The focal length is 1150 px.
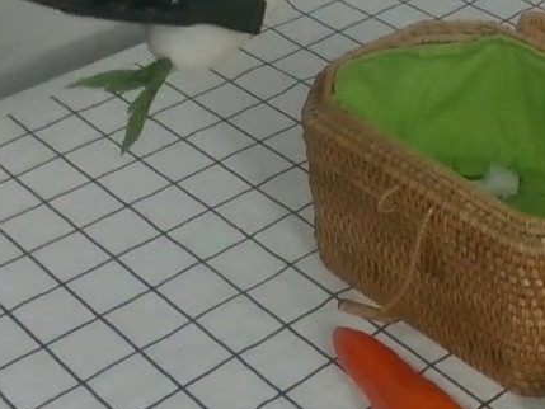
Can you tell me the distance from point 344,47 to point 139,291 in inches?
14.29

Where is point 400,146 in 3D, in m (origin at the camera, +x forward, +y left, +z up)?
(0.678, -0.074, 0.034)

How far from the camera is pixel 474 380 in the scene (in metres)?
0.70

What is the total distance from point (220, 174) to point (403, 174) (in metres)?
0.29

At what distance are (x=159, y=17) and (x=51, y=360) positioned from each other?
0.867ft

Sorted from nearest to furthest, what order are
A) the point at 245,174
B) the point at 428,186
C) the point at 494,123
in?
the point at 428,186, the point at 494,123, the point at 245,174

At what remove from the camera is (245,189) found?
90.4 centimetres

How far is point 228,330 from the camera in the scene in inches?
30.25

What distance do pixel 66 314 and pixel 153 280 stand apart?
0.200 feet

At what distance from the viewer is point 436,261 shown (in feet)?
2.21

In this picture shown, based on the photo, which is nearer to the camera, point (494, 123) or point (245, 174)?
point (494, 123)

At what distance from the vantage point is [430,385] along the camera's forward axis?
2.183 feet

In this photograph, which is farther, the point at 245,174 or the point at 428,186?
the point at 245,174

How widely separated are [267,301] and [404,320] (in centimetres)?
9.9

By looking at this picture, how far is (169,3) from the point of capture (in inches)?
23.83

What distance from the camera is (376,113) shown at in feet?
2.55

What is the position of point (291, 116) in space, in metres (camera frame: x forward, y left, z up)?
(0.984, -0.017, 0.073)

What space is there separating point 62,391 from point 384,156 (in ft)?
0.82

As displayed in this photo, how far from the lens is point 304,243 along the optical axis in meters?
0.84

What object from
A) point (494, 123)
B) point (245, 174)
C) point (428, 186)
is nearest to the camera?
point (428, 186)

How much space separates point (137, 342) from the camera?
771 mm

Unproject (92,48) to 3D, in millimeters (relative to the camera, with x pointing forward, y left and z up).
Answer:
(1124, 160, 139)
